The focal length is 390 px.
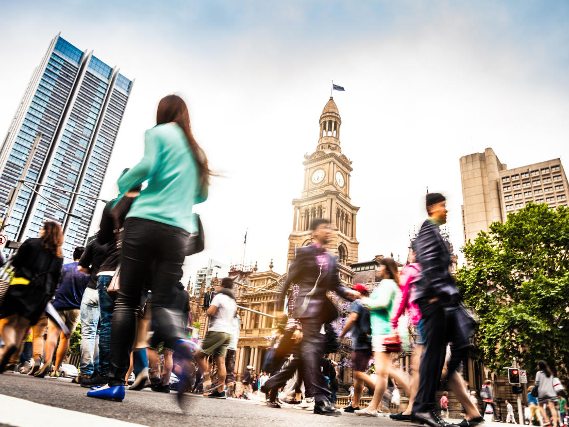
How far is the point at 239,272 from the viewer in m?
57.9

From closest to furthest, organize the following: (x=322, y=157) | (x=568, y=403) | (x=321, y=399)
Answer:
(x=321, y=399) → (x=568, y=403) → (x=322, y=157)

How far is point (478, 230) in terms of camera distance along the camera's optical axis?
215 ft

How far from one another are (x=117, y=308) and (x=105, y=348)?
1486 mm

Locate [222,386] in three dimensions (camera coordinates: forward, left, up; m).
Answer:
(6.53, 1.03, -2.87)

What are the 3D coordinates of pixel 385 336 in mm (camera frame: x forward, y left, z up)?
(4887, -1261, -1532)

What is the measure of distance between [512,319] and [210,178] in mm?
21888

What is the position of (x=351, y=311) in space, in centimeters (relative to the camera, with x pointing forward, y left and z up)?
(588, -101, -147)

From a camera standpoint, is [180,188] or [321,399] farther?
[321,399]

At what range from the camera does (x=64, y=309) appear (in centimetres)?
614

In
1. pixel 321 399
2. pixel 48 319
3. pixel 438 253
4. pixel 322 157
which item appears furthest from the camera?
pixel 322 157

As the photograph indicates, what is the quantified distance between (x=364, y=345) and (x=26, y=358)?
8.27 meters

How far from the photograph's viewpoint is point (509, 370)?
15.1 metres

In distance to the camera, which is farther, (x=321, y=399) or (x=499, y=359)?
(x=499, y=359)

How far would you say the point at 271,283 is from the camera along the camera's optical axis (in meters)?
50.3

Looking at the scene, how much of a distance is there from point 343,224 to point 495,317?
33.9 meters

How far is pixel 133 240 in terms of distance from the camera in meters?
2.51

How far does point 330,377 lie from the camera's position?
321 inches

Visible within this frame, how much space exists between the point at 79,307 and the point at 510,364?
72.9 ft

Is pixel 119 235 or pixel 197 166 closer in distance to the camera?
pixel 197 166

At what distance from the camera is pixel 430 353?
3.08 metres

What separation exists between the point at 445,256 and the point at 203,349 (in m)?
4.98

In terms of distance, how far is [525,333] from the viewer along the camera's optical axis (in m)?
19.9
